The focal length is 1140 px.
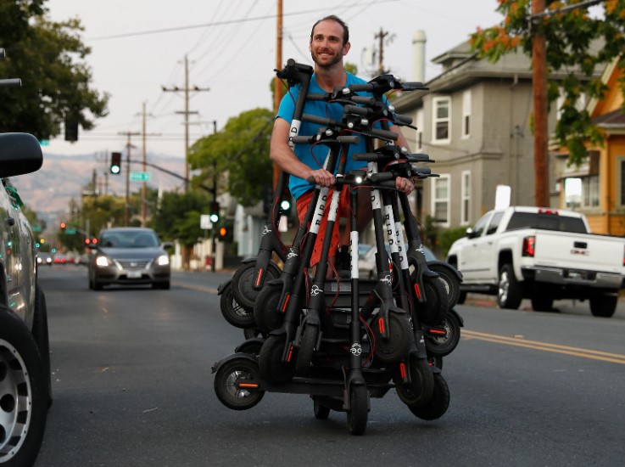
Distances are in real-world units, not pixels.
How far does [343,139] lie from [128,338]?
8133 mm

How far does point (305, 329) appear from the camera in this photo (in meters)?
5.73

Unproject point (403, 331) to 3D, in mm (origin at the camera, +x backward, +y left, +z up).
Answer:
(-5680, -453, -489)

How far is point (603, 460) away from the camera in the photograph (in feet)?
17.4

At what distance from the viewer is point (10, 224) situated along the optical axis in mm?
5672

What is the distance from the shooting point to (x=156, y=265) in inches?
1075

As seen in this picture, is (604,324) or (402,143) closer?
(402,143)

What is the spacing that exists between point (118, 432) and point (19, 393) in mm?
1866

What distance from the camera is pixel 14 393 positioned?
4.43 metres

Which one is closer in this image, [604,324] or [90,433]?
[90,433]

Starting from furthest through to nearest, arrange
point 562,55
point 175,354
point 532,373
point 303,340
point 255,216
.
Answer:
point 255,216, point 562,55, point 175,354, point 532,373, point 303,340

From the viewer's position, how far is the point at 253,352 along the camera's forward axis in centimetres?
610

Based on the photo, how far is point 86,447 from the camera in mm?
5805

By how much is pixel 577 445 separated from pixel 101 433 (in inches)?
99.9

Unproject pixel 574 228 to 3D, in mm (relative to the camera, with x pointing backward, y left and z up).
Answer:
(-21797, -5025, 89)

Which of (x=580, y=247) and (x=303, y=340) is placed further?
(x=580, y=247)

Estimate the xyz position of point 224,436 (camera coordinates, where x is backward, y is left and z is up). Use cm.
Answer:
(-602, 47, -107)

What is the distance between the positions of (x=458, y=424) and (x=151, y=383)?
10.2 ft

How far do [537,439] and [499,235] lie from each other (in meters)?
16.0

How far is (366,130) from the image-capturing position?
234 inches

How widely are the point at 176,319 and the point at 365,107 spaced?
435 inches

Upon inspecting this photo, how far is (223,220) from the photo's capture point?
77750 mm

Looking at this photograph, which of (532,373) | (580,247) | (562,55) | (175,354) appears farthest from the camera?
(562,55)
